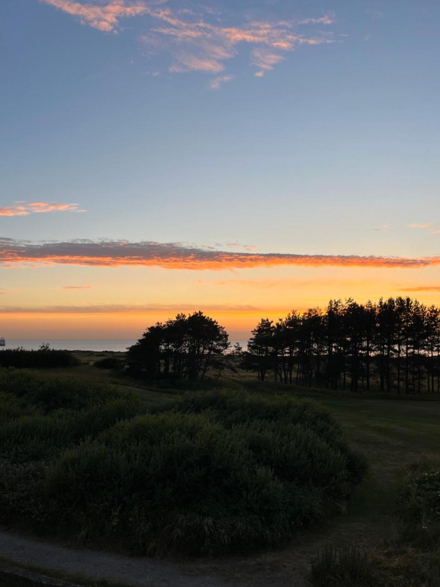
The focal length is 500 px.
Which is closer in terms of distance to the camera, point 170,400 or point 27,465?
point 27,465

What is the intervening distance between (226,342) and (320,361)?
43.3 ft

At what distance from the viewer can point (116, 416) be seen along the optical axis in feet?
57.7

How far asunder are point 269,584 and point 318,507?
3.48m

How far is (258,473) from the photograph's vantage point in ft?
37.9

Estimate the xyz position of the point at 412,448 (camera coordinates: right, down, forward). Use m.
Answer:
(7.49, 6.06, 19.03)

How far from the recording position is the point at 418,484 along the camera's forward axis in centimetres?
1317

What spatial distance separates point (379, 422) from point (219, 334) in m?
36.5

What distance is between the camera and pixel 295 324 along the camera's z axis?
66580 millimetres

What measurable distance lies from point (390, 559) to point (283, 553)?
2.21 metres

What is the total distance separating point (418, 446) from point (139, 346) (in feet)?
125

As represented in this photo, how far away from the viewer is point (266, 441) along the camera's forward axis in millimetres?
13831

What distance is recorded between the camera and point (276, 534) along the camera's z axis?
10.5 meters

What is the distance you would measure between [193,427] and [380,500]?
216 inches

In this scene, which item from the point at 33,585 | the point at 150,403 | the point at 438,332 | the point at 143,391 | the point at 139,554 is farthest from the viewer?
the point at 438,332

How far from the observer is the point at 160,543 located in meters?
9.93

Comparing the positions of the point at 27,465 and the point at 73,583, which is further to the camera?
the point at 27,465

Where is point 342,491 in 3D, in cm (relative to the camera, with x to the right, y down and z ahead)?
(332, 535, 1327)

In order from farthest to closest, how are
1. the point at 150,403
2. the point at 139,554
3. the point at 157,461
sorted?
the point at 150,403
the point at 157,461
the point at 139,554

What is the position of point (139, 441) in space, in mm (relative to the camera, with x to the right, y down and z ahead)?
(-2154, 3998, 13349)

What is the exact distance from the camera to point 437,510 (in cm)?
1138

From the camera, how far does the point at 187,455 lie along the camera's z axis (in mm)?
11909

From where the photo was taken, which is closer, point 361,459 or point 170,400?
point 361,459
